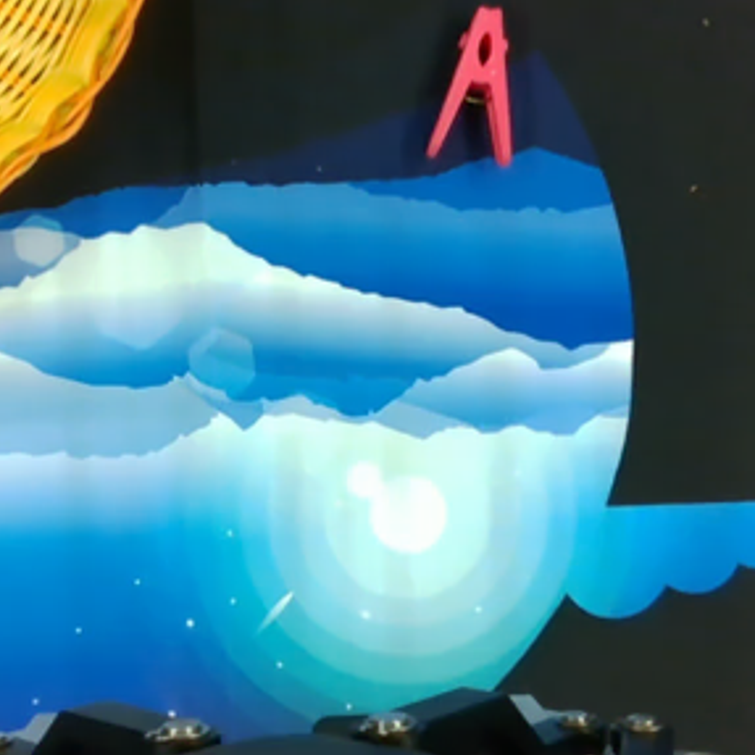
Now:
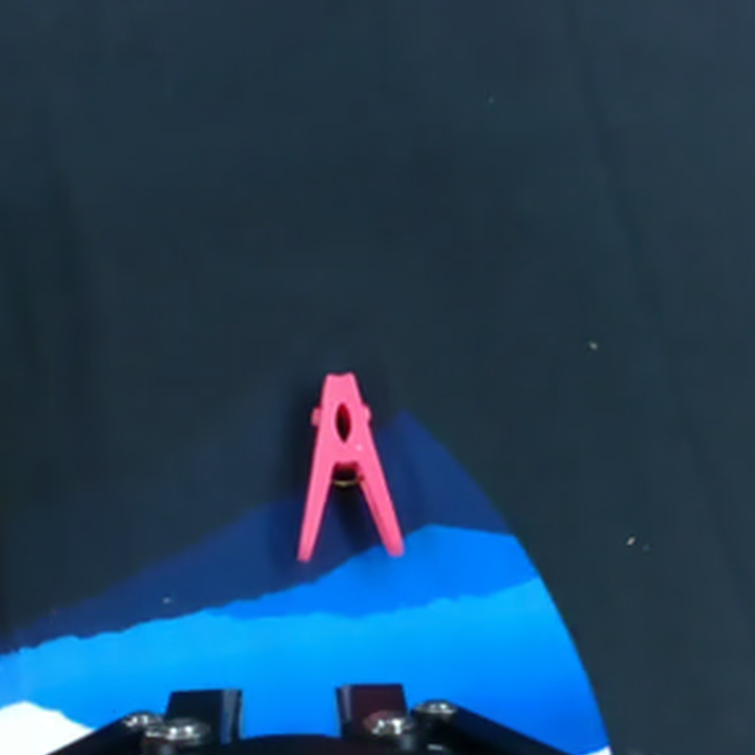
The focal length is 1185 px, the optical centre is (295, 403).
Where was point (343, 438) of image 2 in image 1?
[481, 62]
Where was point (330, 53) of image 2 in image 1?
out of view
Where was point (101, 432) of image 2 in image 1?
[288, 24]
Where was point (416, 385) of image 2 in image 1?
[551, 30]
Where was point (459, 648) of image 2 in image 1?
[536, 246]
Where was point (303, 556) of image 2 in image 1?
[431, 154]
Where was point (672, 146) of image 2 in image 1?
out of view
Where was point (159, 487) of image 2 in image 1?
[327, 78]
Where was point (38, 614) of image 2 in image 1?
[219, 159]
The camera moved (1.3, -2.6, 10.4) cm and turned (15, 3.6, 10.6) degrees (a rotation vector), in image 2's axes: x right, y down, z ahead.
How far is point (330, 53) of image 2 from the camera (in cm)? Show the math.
Same point in image 1: out of view, so can't triangulate
Depth by eye ≈ 39.4 cm
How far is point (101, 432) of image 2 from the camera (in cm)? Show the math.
Same point in image 1: (288, 24)
Lens distortion: small
With the camera's turn undone = (288, 24) rotated by (-15, -3.6, -10.6) degrees = (177, 358)
Parallax in x = 177 − 101 = 76 px
Pixels from centre = 177 − 295 = -118 px
Depth = (focal length × move right − pixels from centre × move ahead) ÷ parallax = (1185 × 1.3 − (-118) × 10.4) ÷ 76 = (1540.5 − (-1227.2)) ÷ 76 = 2767.7 ÷ 76 = 36.4 cm
